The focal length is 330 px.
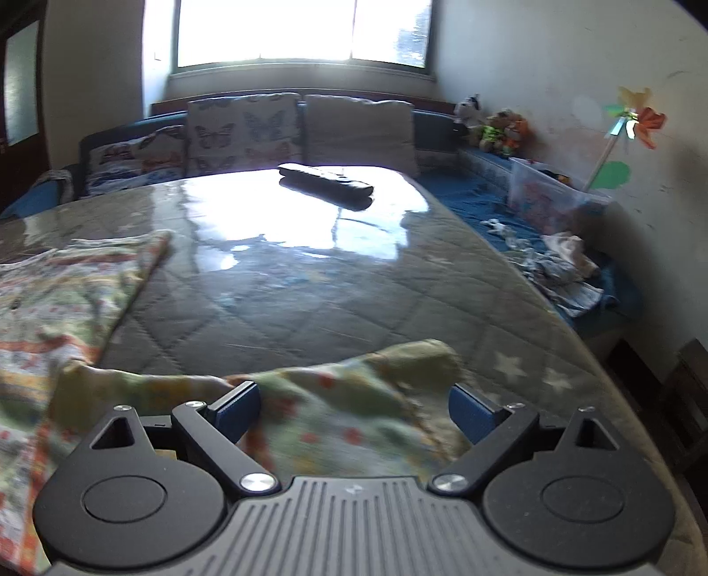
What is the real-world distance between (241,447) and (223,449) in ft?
0.274

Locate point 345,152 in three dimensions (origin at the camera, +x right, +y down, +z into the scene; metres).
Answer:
(-0.043, -0.805, 1.585)

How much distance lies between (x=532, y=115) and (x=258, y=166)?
1.482 m

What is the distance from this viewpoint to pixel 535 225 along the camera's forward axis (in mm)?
1202

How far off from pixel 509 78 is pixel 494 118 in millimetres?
304

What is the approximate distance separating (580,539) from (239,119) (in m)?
1.801

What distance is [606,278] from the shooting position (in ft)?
2.942

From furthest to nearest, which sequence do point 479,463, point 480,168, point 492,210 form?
point 480,168 > point 492,210 > point 479,463

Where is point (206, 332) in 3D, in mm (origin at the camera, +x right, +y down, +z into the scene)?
(-97, 17, 203)

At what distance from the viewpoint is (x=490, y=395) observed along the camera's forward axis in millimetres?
179

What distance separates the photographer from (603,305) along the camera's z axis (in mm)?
793

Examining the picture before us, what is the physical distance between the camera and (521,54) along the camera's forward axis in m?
1.274

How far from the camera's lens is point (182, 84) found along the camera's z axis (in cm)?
178.1

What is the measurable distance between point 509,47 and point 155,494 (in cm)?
225.5

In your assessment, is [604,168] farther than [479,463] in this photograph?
Yes

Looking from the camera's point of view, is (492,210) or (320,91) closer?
(492,210)

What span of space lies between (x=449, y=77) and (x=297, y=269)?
2562 millimetres

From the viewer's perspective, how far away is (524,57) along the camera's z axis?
126.2cm

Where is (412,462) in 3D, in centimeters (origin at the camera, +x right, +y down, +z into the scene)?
(2.8, 7.4, 14.4)

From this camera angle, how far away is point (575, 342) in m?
0.222

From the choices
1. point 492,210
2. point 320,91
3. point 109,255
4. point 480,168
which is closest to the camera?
point 109,255

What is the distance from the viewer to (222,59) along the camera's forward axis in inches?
73.10
